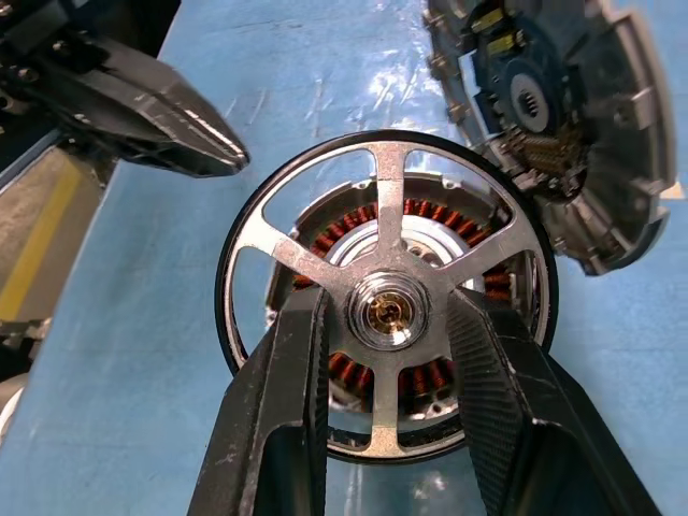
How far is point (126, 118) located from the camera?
125mm

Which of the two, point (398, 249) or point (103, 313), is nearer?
point (398, 249)

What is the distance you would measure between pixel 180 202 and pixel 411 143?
0.172m

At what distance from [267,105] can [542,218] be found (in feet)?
0.654

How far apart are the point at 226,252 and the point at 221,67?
235 millimetres

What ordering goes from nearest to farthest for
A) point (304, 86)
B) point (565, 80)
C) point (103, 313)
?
1. point (565, 80)
2. point (103, 313)
3. point (304, 86)

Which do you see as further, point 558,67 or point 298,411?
point 558,67

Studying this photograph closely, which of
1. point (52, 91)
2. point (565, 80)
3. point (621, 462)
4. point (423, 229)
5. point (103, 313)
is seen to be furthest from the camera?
point (103, 313)

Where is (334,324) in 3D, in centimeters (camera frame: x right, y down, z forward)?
(-0.1, 1.4, 9.6)

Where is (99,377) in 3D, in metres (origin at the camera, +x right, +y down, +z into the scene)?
(-0.109, 0.053, 0.189)

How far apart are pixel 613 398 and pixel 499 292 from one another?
3.05 inches

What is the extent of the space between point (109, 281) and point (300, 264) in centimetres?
16.2

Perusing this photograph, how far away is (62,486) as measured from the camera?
0.552 ft

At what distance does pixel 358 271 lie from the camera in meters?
0.096

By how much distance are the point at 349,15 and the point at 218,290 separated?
0.254 m

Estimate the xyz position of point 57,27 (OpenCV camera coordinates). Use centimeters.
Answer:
(-8.9, -7.3, 13.0)

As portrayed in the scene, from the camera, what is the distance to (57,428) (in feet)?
0.594

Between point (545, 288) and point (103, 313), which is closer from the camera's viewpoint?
point (545, 288)

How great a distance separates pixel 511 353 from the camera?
0.228 ft

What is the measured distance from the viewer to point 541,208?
0.100m

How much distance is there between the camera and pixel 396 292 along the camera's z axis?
9.6cm

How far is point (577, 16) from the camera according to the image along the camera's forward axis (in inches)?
2.79

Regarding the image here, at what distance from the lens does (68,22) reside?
0.435 ft
